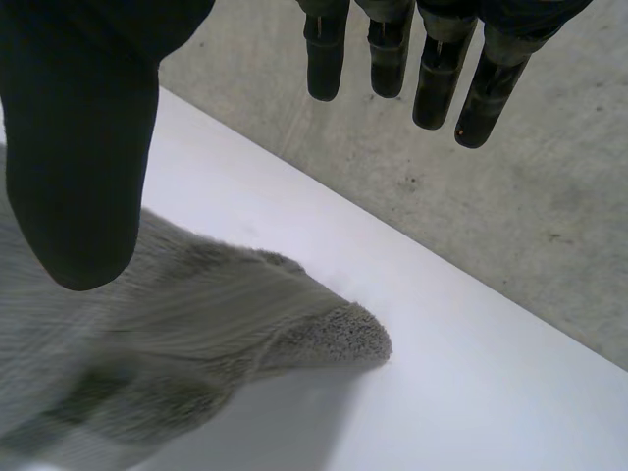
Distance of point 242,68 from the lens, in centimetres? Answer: 63.4 centimetres
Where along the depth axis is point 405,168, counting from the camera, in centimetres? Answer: 57.0 centimetres
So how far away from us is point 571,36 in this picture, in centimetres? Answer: 45.2 centimetres
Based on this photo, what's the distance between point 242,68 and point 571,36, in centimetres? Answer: 45.9 centimetres
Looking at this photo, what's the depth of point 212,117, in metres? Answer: 0.678 metres
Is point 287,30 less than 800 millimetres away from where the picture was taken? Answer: yep
